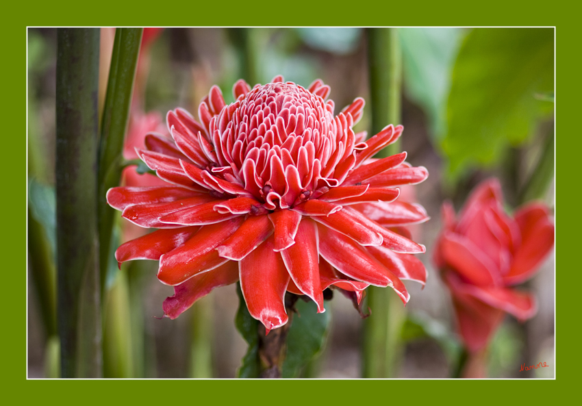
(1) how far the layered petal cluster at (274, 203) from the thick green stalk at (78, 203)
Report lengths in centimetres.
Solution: 10.7
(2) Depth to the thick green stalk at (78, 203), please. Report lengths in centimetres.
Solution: 31.5
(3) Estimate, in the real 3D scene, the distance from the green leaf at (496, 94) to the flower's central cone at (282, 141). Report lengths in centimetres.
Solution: 27.7
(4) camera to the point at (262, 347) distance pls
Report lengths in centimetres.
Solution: 29.5
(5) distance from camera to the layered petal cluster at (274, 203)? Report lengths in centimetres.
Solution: 27.2
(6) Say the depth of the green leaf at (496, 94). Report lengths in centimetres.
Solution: 49.2
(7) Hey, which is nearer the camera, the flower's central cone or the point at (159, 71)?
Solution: flower's central cone
